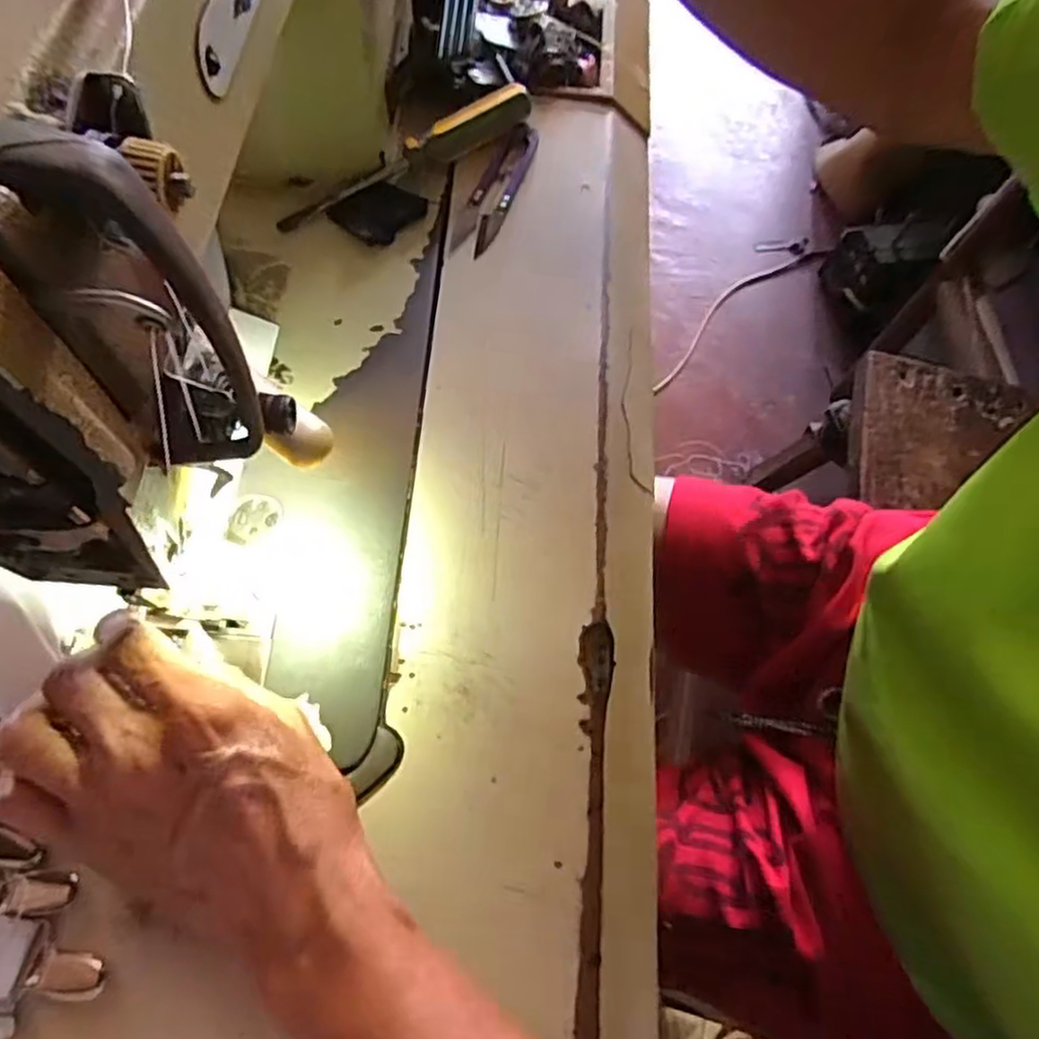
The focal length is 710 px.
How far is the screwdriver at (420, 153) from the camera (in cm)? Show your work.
Edge pixels: (280, 231), (530, 95)
Actual size across the view ~ 16.5 cm
Size in the image = sqrt((530 - 280)**2 + (231 - 95)**2) = 285 px
Depth = focal length * actual size / size in the image = 710 * 16.5 / 285 = 41.1 cm
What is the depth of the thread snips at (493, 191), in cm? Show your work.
Edge pixels: (535, 129), (472, 257)
Actual size across the view ~ 8.5 cm
Size in the image = sqrt((535 - 472)**2 + (257 - 129)**2) = 143 px
Depth = focal length * actual size / size in the image = 710 * 8.5 / 143 = 42.2 cm
